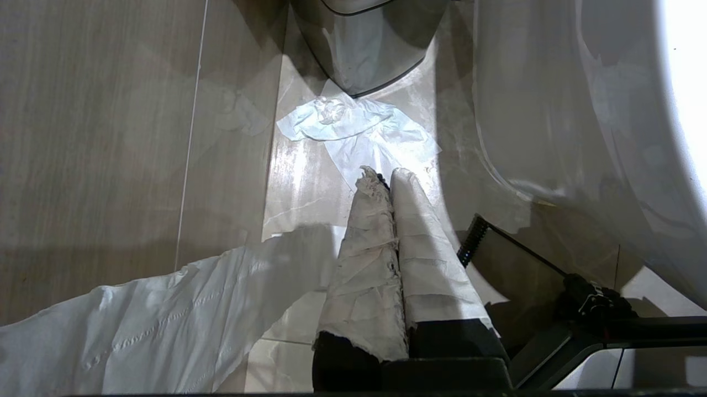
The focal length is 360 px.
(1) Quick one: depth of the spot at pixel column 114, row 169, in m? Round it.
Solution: I'd say 0.27 m.
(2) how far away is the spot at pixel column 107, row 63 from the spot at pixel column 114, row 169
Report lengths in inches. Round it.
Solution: Approximately 3 in.
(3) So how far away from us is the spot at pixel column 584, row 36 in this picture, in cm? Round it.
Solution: That's 31 cm.
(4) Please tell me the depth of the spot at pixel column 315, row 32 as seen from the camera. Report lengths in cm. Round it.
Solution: 57 cm from the camera.
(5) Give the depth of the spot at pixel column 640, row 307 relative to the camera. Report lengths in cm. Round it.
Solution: Around 66 cm.
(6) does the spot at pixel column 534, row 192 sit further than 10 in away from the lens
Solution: yes
